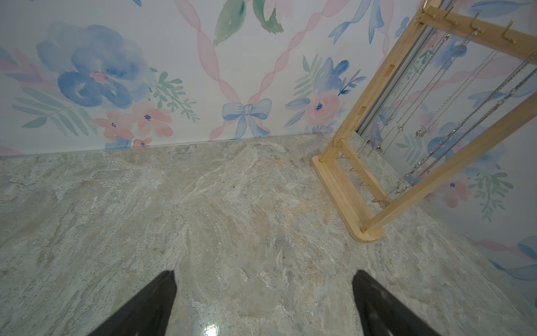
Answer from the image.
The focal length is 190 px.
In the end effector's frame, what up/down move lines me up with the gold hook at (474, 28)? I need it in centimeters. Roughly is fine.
The gripper's vertical error to the gold hook at (474, 28), expressed in its own frame, is 13 centimeters up.
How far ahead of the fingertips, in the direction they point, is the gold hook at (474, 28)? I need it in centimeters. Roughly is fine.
24 centimeters more.
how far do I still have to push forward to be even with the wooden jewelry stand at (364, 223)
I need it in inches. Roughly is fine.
That'd be 11 inches.
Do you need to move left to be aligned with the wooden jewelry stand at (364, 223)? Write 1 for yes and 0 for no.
0
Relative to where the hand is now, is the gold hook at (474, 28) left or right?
Right, no doubt.
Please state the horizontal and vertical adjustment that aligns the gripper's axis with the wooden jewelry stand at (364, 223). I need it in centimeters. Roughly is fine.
It's 23 centimeters to the right and 21 centimeters down in the gripper's frame.
